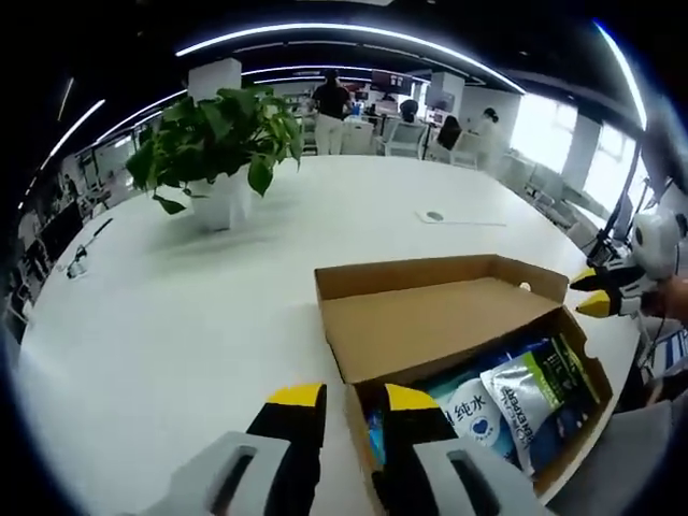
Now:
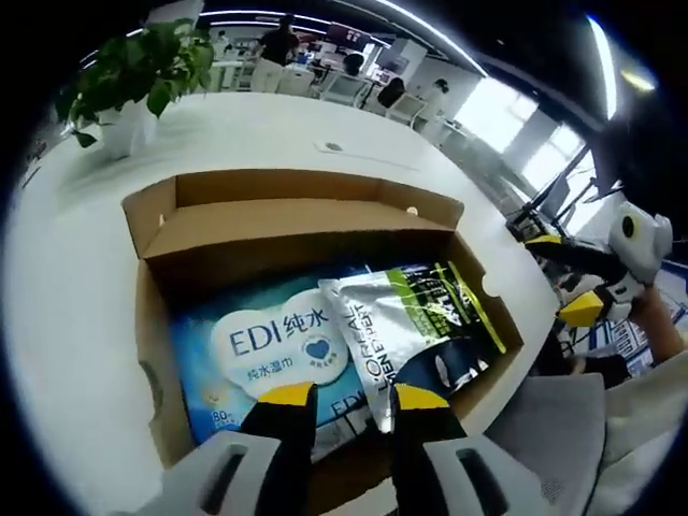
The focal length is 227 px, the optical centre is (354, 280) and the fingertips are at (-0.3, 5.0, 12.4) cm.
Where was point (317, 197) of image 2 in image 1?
[446, 282]
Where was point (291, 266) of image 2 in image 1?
[459, 364]
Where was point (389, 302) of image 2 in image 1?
[526, 382]
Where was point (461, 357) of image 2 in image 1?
[572, 414]
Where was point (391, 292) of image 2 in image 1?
[527, 373]
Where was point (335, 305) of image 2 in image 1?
[493, 392]
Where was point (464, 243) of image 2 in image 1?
[571, 316]
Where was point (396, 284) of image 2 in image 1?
[530, 367]
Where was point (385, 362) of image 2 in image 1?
[527, 428]
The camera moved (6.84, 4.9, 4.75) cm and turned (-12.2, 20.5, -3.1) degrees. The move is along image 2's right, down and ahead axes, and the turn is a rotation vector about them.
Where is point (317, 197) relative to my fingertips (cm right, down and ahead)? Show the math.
In image 1: (446, 282)
Lens distortion: too large to triangulate
Estimated depth ≈ 29.3 cm
Right of the camera ≈ -5.1 cm
Down from the camera ≈ -11.4 cm
From the fingertips = (right, down, depth) - fingertips = (-5.1, -11.4, 29.3) - (-0.3, 5.0, 12.4) = (-4.8, -16.4, 16.9) cm
Between the fingers? no
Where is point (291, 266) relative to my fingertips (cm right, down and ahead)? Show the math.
In image 1: (459, 364)
Lens distortion: too large to triangulate
Estimated depth ≈ 16.8 cm
Right of the camera ≈ -4.8 cm
Down from the camera ≈ -1.1 cm
From the fingertips = (right, down, depth) - fingertips = (-4.8, -1.1, 16.8) - (-0.3, 5.0, 12.4) = (-4.5, -6.1, 4.4) cm
Between the fingers? no
